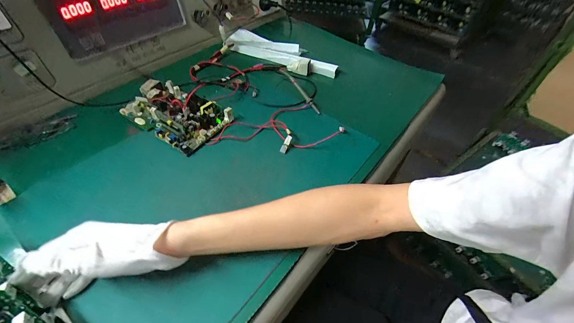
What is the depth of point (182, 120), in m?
0.496
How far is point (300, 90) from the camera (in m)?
0.554
